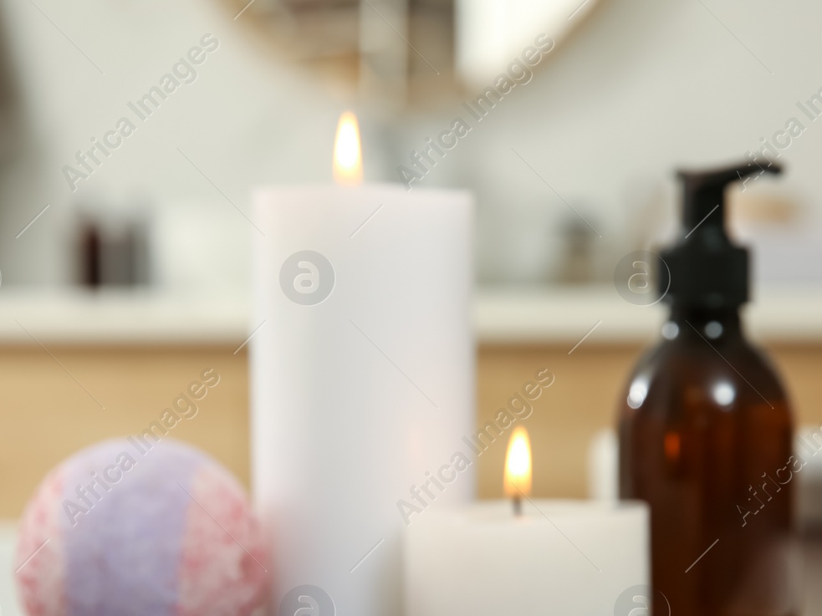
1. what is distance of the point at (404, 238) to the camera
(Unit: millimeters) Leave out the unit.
667
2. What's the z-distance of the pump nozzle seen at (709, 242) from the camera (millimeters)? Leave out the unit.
717
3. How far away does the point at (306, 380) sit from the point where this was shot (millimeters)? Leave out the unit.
666
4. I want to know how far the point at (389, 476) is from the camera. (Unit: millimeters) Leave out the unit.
665
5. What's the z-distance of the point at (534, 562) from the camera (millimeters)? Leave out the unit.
616
